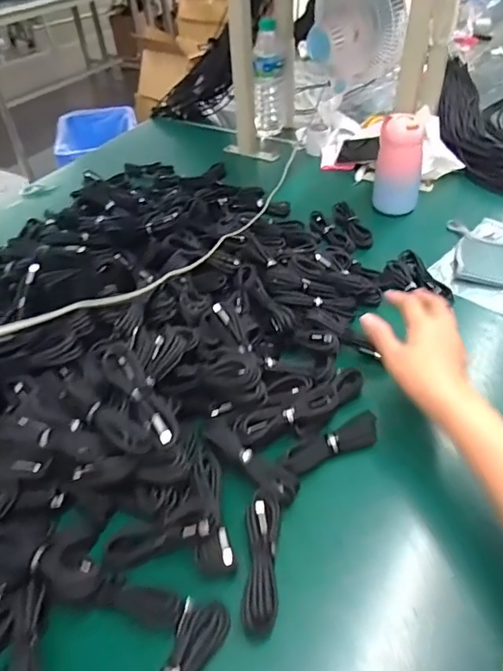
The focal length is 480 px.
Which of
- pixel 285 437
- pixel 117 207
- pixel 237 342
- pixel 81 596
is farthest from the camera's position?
pixel 117 207

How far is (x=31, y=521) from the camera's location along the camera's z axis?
1.432 ft

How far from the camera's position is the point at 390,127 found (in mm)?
751

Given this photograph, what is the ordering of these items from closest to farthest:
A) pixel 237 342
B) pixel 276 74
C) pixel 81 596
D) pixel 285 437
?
pixel 81 596
pixel 285 437
pixel 237 342
pixel 276 74

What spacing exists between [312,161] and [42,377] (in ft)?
2.344

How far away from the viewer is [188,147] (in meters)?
1.214

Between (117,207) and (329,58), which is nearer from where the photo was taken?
(117,207)

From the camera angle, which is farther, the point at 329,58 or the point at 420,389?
the point at 329,58

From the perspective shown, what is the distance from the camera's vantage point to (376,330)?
1.599ft

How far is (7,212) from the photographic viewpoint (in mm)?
911

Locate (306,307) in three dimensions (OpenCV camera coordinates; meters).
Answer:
(0.072, -0.037, 0.629)

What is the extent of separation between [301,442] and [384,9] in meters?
0.835

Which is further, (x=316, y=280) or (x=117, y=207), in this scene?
(x=117, y=207)

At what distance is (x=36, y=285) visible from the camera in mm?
561

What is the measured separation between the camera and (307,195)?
2.986ft

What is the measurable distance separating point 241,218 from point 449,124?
536 millimetres

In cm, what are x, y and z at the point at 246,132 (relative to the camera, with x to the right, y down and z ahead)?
(-1.1, -42.6, 100.5)

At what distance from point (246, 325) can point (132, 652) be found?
13.81 inches

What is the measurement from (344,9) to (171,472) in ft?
3.068

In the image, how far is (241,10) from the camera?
84.9 cm

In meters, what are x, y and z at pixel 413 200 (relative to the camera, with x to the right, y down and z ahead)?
(0.272, -0.226, 0.803)

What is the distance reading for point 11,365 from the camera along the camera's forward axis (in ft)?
1.680

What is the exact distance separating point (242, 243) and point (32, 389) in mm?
365
